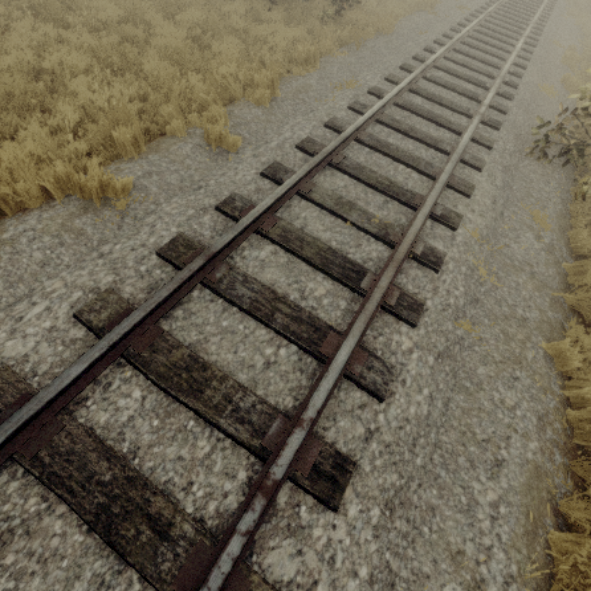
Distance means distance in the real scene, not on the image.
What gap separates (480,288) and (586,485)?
216 centimetres

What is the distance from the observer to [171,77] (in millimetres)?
6988

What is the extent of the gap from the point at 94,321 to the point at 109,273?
58 cm

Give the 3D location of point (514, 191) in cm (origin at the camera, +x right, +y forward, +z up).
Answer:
(360, 726, 177)

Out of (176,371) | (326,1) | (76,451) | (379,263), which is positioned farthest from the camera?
(326,1)

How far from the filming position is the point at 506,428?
4.17m

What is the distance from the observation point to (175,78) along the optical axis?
6639mm

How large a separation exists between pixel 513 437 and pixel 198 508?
2.88 m

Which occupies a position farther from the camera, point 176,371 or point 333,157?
point 333,157

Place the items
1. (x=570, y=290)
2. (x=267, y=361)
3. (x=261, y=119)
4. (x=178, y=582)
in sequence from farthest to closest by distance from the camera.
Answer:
(x=261, y=119) > (x=570, y=290) > (x=267, y=361) > (x=178, y=582)

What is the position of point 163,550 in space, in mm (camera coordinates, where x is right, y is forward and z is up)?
(-803, 2627, -1508)

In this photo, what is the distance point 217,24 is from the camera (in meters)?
9.08

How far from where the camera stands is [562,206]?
7621 millimetres

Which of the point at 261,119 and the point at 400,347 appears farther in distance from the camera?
the point at 261,119

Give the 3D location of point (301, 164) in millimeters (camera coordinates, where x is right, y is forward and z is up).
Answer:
(63, 5798, 1842)

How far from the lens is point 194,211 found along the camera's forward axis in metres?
4.62

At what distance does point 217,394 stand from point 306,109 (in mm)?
5701

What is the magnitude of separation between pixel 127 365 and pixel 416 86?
27.1 ft

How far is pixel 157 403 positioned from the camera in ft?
10.5

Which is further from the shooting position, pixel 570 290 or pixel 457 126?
pixel 457 126

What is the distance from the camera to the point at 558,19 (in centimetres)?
1903

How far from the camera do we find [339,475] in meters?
3.23

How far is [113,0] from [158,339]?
8836 millimetres
